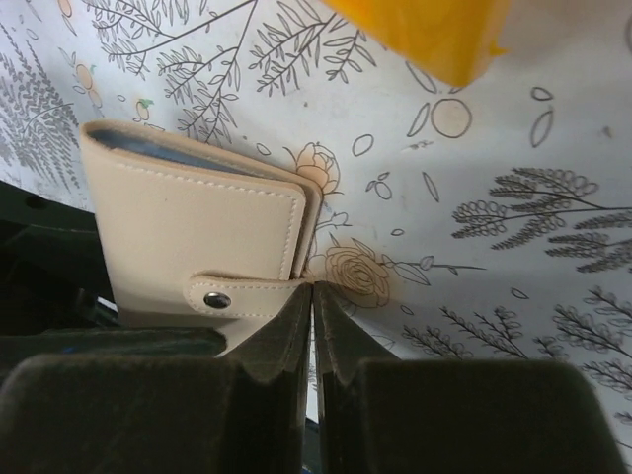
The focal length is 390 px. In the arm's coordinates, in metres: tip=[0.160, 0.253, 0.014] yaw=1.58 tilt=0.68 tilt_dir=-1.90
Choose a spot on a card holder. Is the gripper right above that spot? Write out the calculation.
Card holder: pixel (207, 226)
Going straight down, the gripper lands at: (318, 286)
Gap right in the image ≈ -0.025 m
Gap up in the image ≈ 0.034 m
Image right, in the arm's axes = (cos(yaw), sin(yaw)) = (cos(1.58), sin(1.58)) = (-0.009, 1.000)
Image up, in the arm's axes = (-sin(yaw), cos(yaw)) = (-1.000, -0.009)
Move = gap right × image right + gap up × image up = -0.025 × (-0.009, 1.000) + 0.034 × (-1.000, -0.009) = (-0.034, -0.025) m
Goal = tip + move = (0.160, 0.253) + (-0.034, -0.025) = (0.126, 0.228) m
Length of the move = √((-0.034)² + (-0.025)²) = 0.042 m
Lined up (within 0.02 m)? 0.042 ≥ 0.02, so no
